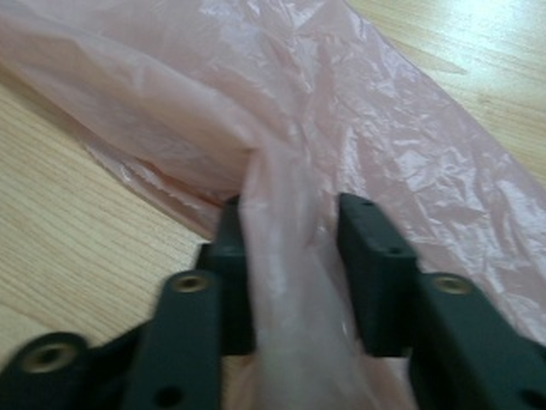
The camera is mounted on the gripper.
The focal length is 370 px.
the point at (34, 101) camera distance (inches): 5.3
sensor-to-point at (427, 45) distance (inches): 6.0
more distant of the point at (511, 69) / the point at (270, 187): point at (511, 69)
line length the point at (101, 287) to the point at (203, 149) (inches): 2.0
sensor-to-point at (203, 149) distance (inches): 4.0
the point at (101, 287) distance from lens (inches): 4.2
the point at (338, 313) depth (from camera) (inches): 3.3
